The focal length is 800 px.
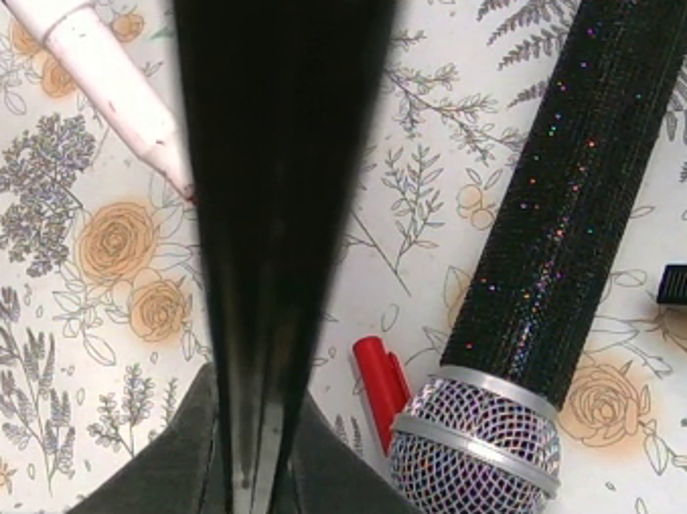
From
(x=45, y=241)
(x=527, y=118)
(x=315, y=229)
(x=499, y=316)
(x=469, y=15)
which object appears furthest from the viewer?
(x=45, y=241)

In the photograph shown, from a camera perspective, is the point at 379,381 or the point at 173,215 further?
the point at 173,215

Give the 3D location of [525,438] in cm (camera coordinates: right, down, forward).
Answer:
(5.0, 5.1, 22.7)

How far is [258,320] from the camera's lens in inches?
2.24

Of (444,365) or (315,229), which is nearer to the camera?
(315,229)

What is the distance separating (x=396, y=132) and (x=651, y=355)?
0.415 ft

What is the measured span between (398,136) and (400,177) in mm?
18

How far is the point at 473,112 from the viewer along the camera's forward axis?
0.316 m

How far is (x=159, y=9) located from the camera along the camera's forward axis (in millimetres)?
387

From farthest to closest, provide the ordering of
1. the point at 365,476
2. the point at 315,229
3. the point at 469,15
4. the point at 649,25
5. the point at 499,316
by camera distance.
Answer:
1. the point at 469,15
2. the point at 649,25
3. the point at 499,316
4. the point at 365,476
5. the point at 315,229

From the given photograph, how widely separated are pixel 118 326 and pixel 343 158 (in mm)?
299

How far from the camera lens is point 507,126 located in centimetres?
30.9

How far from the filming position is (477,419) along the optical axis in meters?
0.227

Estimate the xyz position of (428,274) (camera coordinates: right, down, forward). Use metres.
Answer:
(0.031, 0.007, 0.297)

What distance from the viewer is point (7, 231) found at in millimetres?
365

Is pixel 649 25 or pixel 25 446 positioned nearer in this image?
pixel 649 25

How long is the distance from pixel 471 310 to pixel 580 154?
0.059 meters

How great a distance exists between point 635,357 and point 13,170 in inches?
11.39

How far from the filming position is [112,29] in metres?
0.391

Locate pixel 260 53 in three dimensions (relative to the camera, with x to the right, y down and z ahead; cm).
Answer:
(-0.5, -1.1, 4.3)

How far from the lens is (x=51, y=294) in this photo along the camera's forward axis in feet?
1.130

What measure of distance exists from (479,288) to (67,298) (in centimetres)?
18.6

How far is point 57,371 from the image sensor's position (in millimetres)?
329
